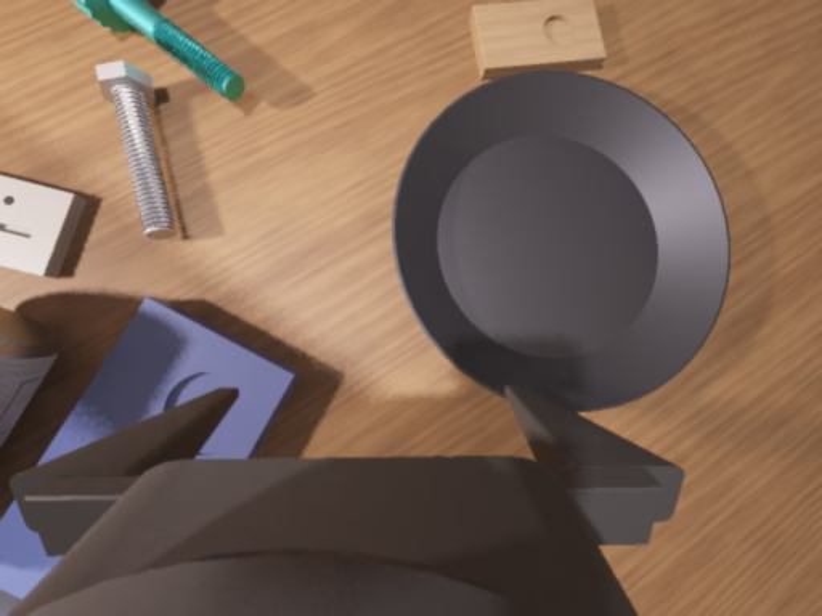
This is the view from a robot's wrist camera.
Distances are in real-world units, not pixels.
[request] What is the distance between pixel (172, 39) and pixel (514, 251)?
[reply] 9.2 in.
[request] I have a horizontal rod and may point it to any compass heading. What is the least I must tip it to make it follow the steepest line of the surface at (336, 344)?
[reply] 0 degrees.
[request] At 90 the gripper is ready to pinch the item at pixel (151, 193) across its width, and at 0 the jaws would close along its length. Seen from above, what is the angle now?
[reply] 74 degrees.
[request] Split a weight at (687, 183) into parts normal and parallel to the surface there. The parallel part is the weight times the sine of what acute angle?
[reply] 37 degrees.
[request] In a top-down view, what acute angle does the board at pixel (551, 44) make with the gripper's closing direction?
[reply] 9 degrees.
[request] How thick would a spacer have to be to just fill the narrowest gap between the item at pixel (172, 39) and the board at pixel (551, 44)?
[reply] 5.9 in.
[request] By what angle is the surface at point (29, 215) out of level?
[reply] 0 degrees.
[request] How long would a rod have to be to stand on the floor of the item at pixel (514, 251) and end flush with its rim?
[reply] 0.8 in.
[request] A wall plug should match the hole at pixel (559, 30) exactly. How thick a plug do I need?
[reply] 0.9 in.
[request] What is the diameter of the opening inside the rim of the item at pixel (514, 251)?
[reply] 8.0 in.
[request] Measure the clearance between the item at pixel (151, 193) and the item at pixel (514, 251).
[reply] 4.9 in.
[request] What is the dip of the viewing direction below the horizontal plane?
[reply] 82 degrees.
